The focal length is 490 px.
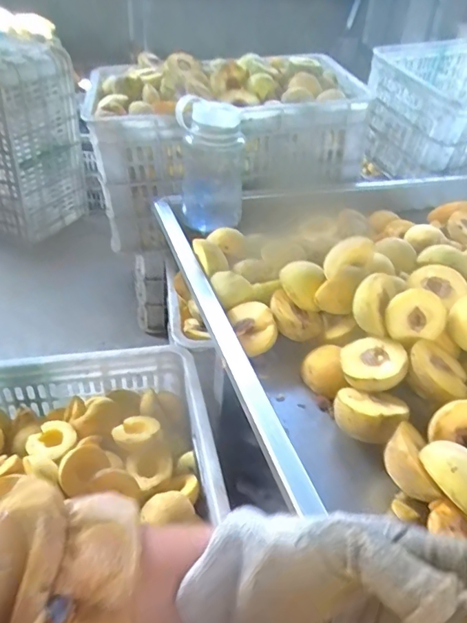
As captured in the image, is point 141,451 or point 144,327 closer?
point 141,451

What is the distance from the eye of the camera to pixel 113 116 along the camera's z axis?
85.0 centimetres

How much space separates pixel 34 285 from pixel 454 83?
1445 millimetres

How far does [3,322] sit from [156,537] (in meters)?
1.122

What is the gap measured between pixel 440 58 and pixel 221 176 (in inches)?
45.83

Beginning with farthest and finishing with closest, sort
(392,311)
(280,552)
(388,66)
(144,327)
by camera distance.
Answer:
(388,66), (144,327), (392,311), (280,552)

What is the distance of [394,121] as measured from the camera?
4.511 ft

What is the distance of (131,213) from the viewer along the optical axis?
38.67 inches

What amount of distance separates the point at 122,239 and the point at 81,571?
0.807m

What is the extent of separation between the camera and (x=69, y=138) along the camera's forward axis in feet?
5.019

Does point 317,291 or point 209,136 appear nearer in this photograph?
point 317,291

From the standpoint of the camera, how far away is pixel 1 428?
26.65 inches

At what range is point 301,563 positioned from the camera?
9.34 inches

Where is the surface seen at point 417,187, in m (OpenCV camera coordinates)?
(0.340, -0.229, 0.915)

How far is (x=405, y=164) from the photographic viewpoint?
4.537 ft

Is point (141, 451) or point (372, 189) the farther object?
point (372, 189)

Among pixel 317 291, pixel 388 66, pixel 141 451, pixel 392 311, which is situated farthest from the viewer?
pixel 388 66

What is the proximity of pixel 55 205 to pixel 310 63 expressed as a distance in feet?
3.047

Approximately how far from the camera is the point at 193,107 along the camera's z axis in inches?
24.89

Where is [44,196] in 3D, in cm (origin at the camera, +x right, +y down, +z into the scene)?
(-56.4, -34.2, 147.6)

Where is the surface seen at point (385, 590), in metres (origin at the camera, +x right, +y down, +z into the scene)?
(0.065, 0.119, 0.212)

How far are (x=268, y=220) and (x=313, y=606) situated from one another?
0.691 metres

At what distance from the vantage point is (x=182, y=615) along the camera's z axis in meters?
0.253
